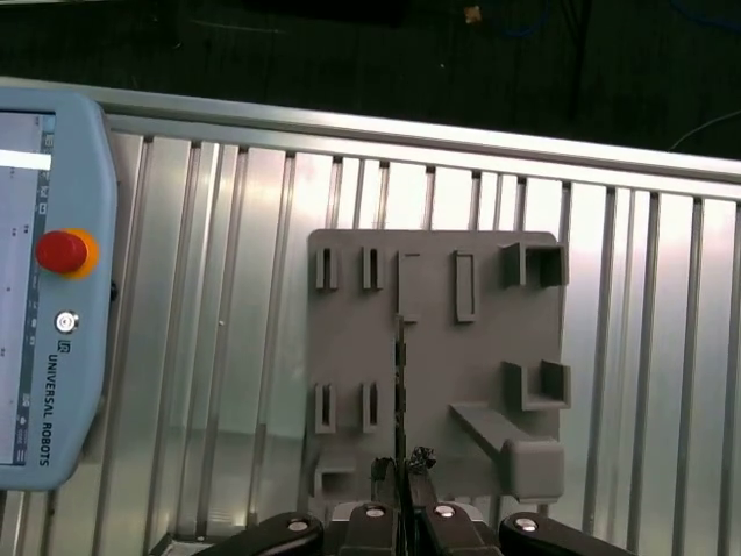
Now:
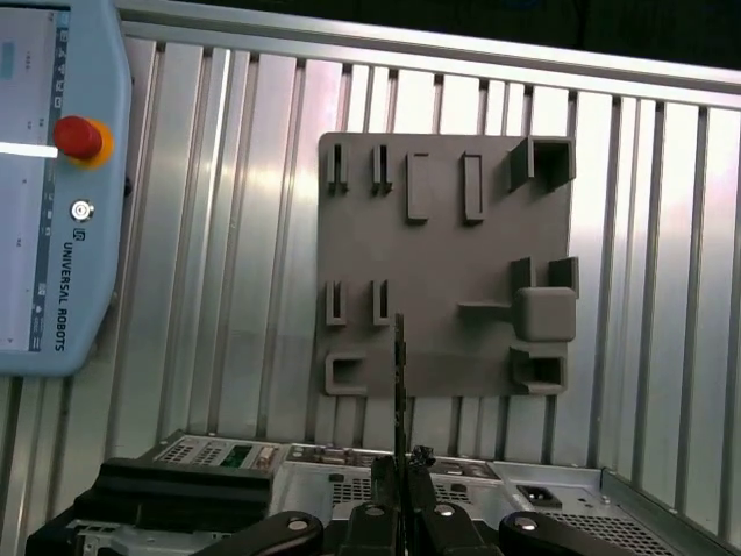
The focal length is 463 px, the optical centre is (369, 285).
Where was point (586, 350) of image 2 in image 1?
[580, 448]
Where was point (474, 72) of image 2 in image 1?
[466, 164]
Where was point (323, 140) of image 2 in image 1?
[313, 237]
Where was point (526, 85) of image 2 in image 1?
[519, 176]
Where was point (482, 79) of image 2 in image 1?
[474, 171]
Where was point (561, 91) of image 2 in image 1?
[554, 182]
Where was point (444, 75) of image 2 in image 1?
[436, 166]
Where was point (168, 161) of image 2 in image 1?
[155, 257]
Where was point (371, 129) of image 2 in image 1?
[362, 223]
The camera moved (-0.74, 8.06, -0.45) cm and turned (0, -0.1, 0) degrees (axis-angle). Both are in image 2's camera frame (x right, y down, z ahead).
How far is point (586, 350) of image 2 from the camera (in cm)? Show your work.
In image 1: (580, 448)
Lens distortion: small
Corrected for the turn = (580, 448) rotated by (0, 0.1, 0) degrees = (581, 448)
Shift in y = 448 - 350 = 98 px
Pixels from centre = 448 - 285 = 163 px
Depth = (focal length * move down - pixels from centre * move ahead) / shift = (463 * 8.06 - 163 * (-0.45)) / 98 = (3731.78 - (-73.35)) / 98 = 3805.13 / 98 = 38.8 cm
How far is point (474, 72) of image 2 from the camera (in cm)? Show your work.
In image 1: (466, 164)
Lens distortion: small
Corrected for the turn = (466, 164) rotated by (0, 0.1, 0) degrees = (467, 164)
Shift in y = 164 - 72 = 92 px
Pixels from centre = 164 - 285 = -121 px
Depth = (focal length * move down - pixels from centre * move ahead) / shift = (463 * 8.06 - (-121) * (-0.45)) / 92 = (3731.78 - 54.45) / 92 = 3677.33 / 92 = 40.0 cm
